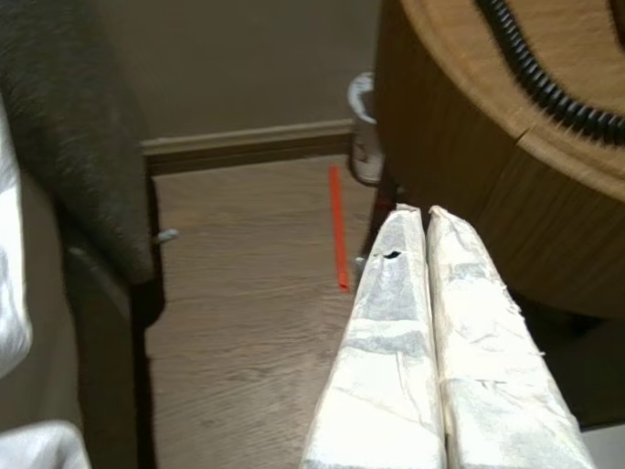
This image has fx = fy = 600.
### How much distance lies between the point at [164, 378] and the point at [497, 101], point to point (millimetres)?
Approximately 673 millimetres.

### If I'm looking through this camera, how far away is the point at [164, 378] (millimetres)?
856 millimetres.

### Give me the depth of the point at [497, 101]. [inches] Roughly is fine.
Its depth is about 13 inches.

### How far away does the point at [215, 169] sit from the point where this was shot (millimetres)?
1014 millimetres.

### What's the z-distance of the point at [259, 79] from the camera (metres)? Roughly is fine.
The depth is 0.87 metres.

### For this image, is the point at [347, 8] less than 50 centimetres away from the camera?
no

